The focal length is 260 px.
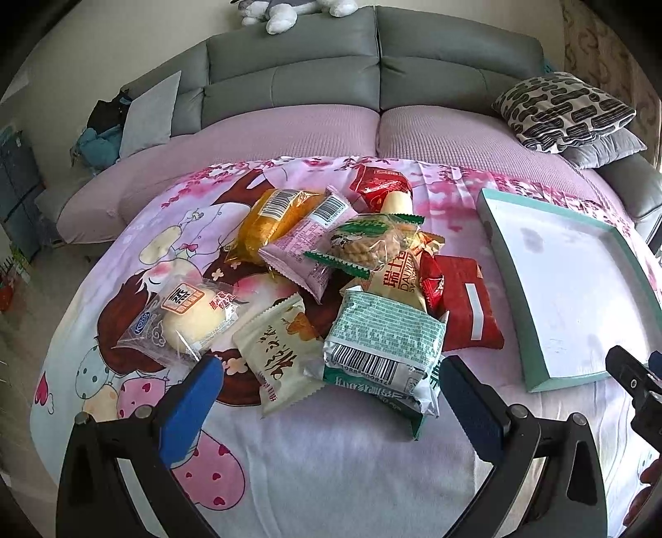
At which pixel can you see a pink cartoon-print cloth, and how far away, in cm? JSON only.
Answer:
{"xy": [331, 455], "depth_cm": 13.0}

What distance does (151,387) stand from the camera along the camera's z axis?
15.9 cm

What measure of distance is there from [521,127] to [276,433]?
0.748 m

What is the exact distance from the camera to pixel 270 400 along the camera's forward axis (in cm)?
13.6

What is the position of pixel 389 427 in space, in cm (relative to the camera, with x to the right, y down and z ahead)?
(3.7, 8.9, 13.8)

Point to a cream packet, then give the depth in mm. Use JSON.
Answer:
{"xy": [281, 352], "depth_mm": 154}

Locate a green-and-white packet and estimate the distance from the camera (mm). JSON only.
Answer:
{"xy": [382, 352], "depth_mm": 122}

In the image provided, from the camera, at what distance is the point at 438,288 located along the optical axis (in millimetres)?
163

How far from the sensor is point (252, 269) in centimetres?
23.6

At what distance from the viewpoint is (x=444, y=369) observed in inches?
3.93

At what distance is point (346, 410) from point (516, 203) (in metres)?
0.304

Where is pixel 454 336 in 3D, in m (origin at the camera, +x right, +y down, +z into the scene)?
(0.088, 0.037, 0.163)

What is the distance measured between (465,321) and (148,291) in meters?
0.296

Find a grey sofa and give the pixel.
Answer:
(372, 62)

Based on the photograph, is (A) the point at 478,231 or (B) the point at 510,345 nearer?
(B) the point at 510,345

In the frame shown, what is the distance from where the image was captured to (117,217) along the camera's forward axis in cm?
59.0

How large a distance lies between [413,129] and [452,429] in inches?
22.74

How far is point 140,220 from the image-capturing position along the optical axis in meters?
0.321

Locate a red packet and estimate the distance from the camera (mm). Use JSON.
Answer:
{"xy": [467, 306], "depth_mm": 160}

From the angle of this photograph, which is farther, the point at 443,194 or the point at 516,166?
the point at 516,166

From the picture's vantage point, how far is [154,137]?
2.634 ft

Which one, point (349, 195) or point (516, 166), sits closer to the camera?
point (349, 195)
